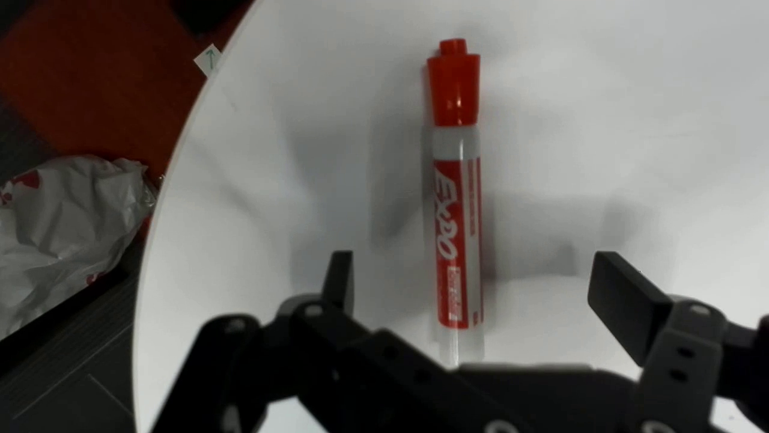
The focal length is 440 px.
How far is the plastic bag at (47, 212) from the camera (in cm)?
81.5
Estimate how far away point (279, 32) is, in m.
0.149
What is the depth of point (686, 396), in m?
0.078
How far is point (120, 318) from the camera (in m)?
0.992
